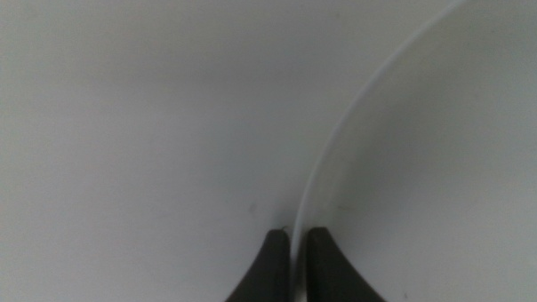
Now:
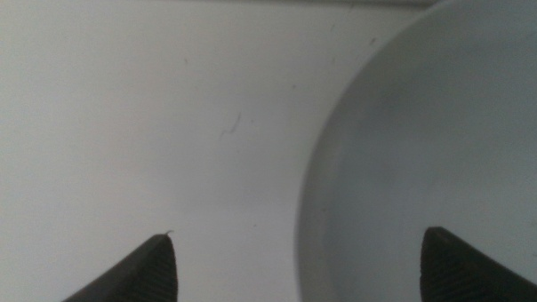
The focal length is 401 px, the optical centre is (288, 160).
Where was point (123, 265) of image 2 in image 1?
on the gripper
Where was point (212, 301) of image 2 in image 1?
out of view
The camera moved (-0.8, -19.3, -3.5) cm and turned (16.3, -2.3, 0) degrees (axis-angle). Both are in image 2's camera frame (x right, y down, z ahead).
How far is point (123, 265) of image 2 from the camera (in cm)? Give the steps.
Same point in image 1: it moves with the camera, so can't triangulate
Depth by eye ≈ 9.6 cm
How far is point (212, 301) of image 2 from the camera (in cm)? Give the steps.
Same point in image 1: out of view, so can't triangulate
Depth by eye ≈ 15.0 cm
